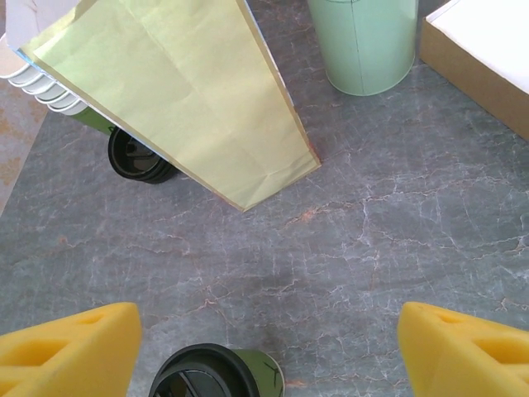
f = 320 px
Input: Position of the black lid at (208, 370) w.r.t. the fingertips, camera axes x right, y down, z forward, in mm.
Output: (-41, 85, 128)
